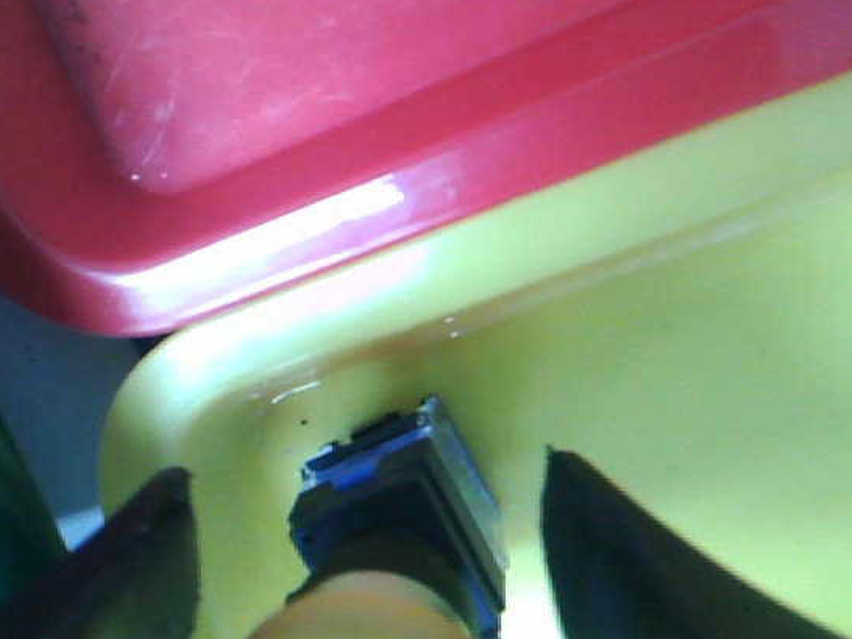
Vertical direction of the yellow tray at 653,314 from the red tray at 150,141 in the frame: down
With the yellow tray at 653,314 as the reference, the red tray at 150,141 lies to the left in the picture.
